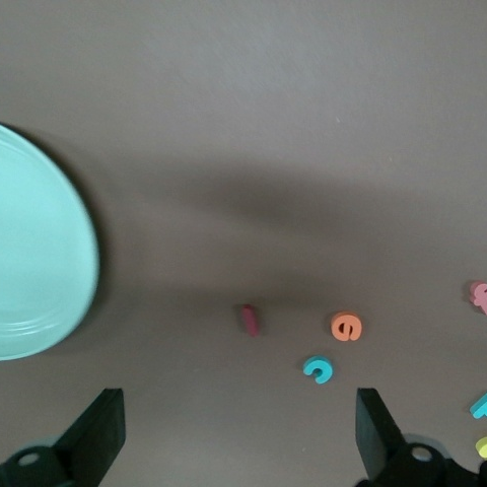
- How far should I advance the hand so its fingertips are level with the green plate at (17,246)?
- 6.0 inches.
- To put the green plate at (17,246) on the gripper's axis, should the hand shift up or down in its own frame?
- Up.
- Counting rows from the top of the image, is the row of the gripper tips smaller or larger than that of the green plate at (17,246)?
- Larger.
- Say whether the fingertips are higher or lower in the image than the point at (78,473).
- Higher.
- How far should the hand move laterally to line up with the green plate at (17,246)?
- Left by 7.5 inches.
